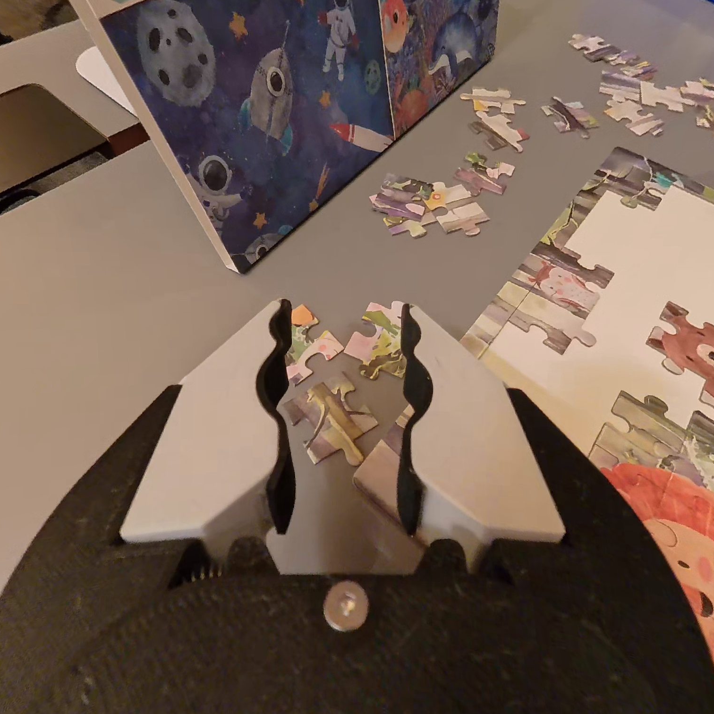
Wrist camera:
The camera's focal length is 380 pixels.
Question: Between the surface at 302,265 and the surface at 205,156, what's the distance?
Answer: 7.1 centimetres

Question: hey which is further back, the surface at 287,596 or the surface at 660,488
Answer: The surface at 660,488

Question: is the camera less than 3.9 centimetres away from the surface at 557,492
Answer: No

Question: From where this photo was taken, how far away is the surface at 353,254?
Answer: 21.8 centimetres

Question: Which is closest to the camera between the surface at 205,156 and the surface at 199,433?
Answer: The surface at 199,433

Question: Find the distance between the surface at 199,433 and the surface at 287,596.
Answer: 4.1 centimetres

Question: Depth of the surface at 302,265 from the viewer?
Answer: 21.3 centimetres

